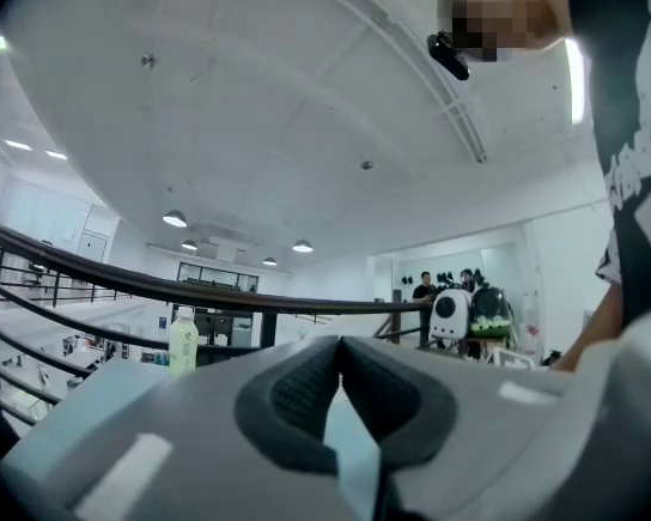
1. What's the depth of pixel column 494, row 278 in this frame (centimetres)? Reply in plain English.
Pixel column 494, row 278 appears at a camera distance of 346.4 centimetres.
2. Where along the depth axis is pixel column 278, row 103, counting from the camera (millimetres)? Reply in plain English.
The distance from the camera to pixel column 278, row 103 is 2125 millimetres.
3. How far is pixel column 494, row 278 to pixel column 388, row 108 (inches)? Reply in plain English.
The real-world distance between pixel column 494, row 278 and pixel column 388, row 108 is approximately 178.9 inches.
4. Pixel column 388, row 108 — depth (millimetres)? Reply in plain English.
Measured from the camera, pixel column 388, row 108 is 2042 millimetres away.
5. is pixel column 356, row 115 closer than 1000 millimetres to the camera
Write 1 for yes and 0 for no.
0
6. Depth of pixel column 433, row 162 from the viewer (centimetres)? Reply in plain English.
Pixel column 433, row 162 sits 291.2 centimetres from the camera.
